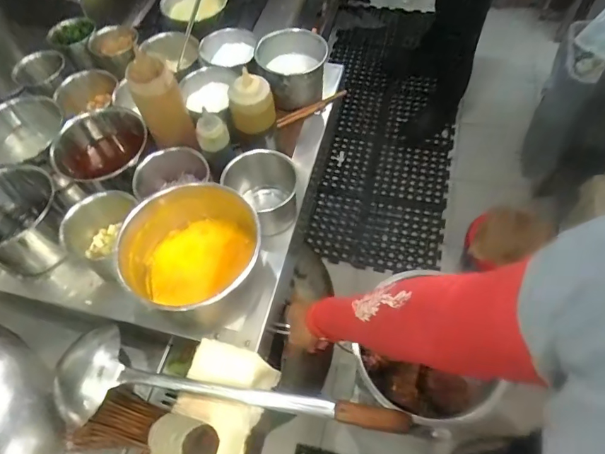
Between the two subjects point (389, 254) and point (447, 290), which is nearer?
point (447, 290)

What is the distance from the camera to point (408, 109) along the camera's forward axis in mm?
2238

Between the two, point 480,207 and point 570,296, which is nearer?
point 570,296

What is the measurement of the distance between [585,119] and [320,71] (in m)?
1.061

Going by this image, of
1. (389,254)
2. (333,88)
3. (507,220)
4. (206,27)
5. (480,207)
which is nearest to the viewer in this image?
(333,88)

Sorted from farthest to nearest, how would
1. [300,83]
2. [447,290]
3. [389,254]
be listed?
1. [389,254]
2. [300,83]
3. [447,290]

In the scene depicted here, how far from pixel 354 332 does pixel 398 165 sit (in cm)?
127.8

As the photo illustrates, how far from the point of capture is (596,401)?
0.219 m

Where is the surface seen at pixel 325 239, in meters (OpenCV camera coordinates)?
(0.085, 0.046, 1.604)

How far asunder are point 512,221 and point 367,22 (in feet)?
4.262

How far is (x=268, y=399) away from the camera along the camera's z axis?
1.850ft

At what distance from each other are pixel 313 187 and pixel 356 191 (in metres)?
0.170

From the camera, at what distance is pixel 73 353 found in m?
0.637

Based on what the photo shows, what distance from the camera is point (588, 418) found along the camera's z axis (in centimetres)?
22.2

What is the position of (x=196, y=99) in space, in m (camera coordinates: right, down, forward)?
(-0.196, -0.235, 0.801)

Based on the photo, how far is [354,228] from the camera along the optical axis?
163.2cm

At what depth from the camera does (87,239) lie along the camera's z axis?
0.730 m

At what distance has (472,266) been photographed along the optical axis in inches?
51.90

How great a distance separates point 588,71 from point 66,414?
1772mm

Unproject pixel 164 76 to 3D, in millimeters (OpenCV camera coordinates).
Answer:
(-204, -222, 642)

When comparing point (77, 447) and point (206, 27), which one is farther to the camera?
point (206, 27)

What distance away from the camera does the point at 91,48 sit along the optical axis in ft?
2.900

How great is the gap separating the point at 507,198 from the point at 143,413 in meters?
1.653
